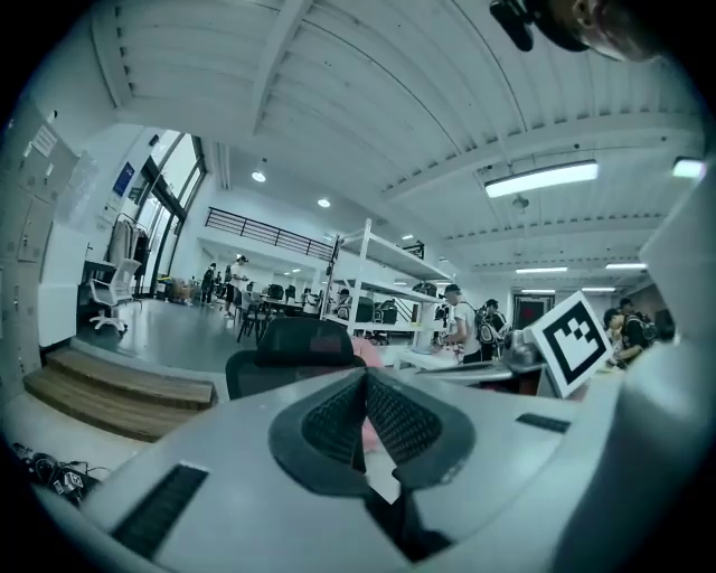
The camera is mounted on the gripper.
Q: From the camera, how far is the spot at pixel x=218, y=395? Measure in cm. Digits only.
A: 116.5
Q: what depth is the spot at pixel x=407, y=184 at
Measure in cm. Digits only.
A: 196.5
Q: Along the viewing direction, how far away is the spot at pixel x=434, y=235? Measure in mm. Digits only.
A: 3248
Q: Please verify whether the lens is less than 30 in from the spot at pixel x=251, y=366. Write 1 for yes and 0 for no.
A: 1
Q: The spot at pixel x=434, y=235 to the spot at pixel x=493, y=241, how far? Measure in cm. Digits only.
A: 117.2
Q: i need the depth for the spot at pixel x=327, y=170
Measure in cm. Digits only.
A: 189.5
